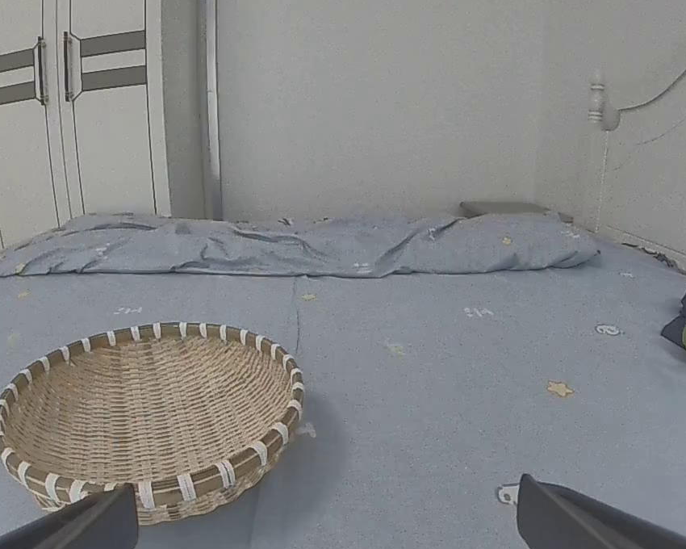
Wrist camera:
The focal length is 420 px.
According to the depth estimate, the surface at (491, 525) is 29 centimetres from the camera.
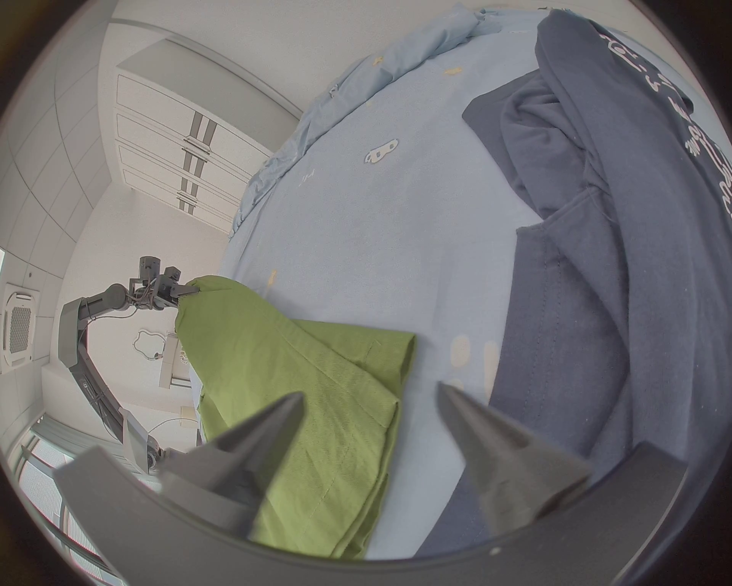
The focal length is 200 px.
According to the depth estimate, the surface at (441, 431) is 8 centimetres from the camera.
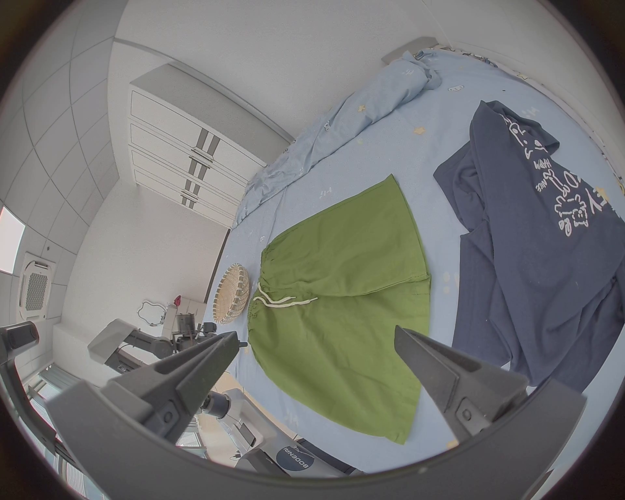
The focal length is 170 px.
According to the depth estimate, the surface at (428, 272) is 22 centimetres from the camera.
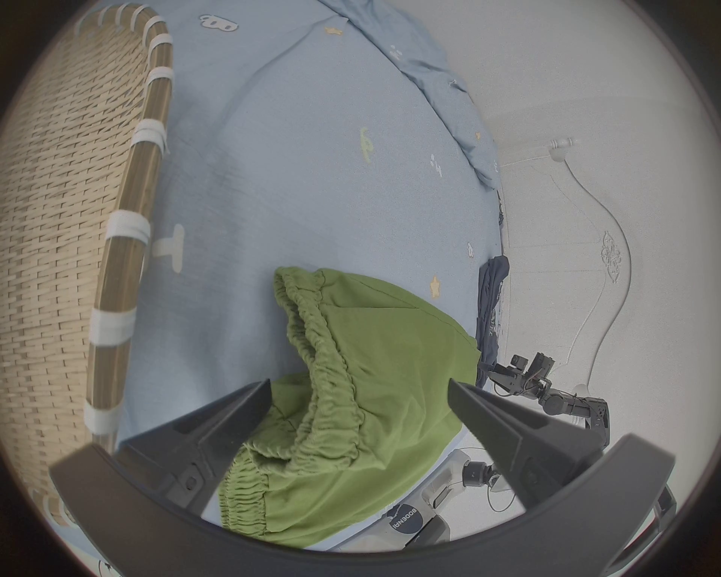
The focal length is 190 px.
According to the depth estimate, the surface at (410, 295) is 22 centimetres from the camera.
